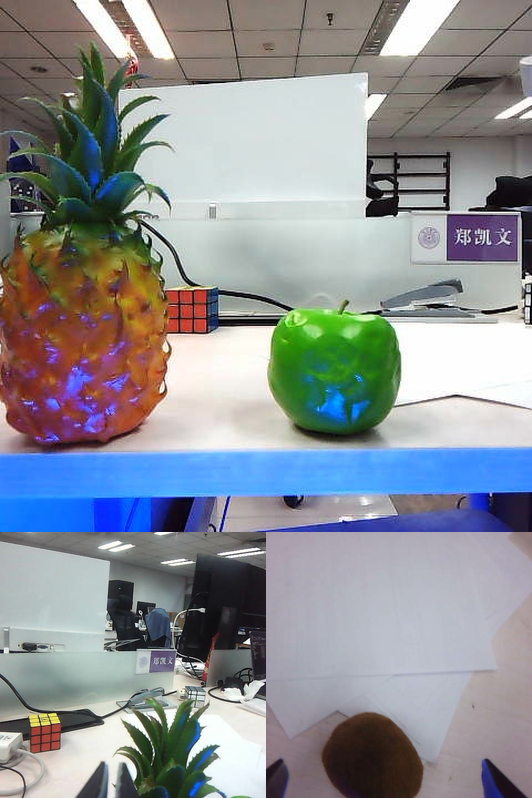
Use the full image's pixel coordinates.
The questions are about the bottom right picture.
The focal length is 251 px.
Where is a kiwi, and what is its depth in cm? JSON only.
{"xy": [371, 756], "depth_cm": 15.4}
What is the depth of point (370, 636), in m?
0.237
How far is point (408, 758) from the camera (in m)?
0.165
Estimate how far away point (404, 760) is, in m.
0.162
